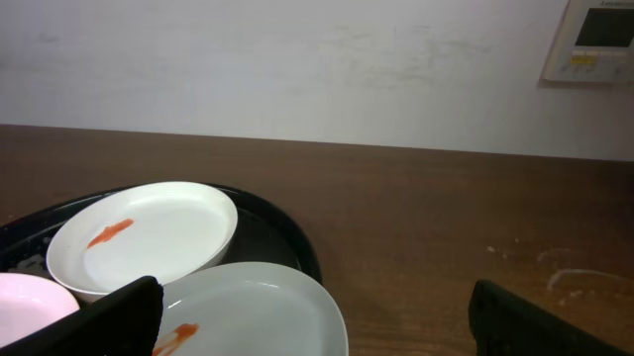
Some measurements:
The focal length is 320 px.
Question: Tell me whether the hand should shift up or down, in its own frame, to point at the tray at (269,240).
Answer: down

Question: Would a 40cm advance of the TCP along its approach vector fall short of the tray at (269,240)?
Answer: no

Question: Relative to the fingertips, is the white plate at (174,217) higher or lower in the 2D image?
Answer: higher

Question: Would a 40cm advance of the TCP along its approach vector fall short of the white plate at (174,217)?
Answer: no

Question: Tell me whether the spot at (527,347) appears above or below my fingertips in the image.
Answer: below

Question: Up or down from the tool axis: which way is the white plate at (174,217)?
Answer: down

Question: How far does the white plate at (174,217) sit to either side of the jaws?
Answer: left 17.6cm

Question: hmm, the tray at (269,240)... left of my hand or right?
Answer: left

